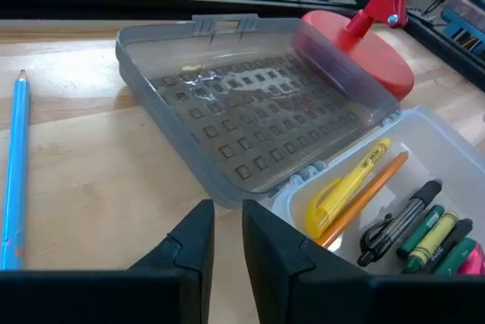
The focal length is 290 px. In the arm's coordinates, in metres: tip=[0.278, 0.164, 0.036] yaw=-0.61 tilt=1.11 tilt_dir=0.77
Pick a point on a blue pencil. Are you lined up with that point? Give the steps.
Blue pencil: pixel (14, 207)
Spot straight below the gripper: (196, 258)
Gap right in the picture ~ -0.082 m
Gap up in the picture ~ 0.010 m
Picture right, in the arm's axes = (cos(yaw), sin(yaw)) = (cos(-0.61), sin(-0.61)) = (0.820, -0.573)
Picture up, in the arm's axes = (-sin(yaw), cos(yaw)) = (0.573, 0.820)
Move = gap right * picture right + gap up * picture up = -0.082 * (0.820, -0.573) + 0.010 * (0.573, 0.820) = (-0.062, 0.055) m
Goal = tip + move = (0.278, 0.164) + (-0.062, 0.055) = (0.216, 0.219) m
Distance to move = sqrt((-0.062)**2 + 0.055**2) = 0.083 m
Lined up (within 0.02 m)? 0.083 >= 0.02, so no
